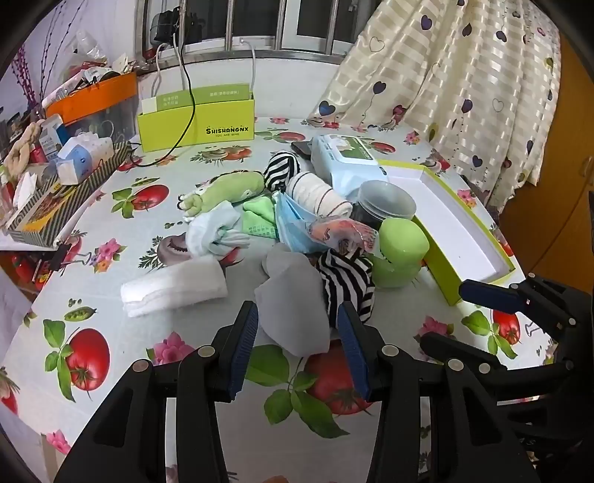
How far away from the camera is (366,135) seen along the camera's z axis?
0.59 m

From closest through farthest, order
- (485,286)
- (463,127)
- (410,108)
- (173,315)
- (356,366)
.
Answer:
(356,366) → (485,286) → (173,315) → (410,108) → (463,127)

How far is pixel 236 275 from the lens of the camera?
22.0 centimetres

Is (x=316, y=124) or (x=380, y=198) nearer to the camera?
(x=380, y=198)

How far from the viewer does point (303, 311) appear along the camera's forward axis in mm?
160

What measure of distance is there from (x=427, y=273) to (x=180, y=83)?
29.09 inches

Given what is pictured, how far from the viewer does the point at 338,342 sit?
0.18 meters

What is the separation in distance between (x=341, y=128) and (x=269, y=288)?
60.0 cm

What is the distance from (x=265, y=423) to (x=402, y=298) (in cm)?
17.7

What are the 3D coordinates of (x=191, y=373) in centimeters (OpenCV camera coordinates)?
(-3.6, 4.2, 6.4)

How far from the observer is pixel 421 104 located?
0.53 meters

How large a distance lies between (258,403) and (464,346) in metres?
0.15

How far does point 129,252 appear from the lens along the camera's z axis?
0.22m

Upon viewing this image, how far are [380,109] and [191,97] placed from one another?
1.717 ft

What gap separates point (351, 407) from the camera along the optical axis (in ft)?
0.47

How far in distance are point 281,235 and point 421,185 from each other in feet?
1.12

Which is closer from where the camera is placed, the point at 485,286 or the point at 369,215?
the point at 485,286

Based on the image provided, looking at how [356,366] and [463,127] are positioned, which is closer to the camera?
[356,366]

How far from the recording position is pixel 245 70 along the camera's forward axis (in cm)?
47.6

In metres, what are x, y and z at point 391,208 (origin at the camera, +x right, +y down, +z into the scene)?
(0.102, -0.044, 0.227)

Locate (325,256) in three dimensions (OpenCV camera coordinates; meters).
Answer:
(0.028, 0.007, 0.210)

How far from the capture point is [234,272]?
22.2 cm

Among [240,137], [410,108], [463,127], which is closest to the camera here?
[240,137]
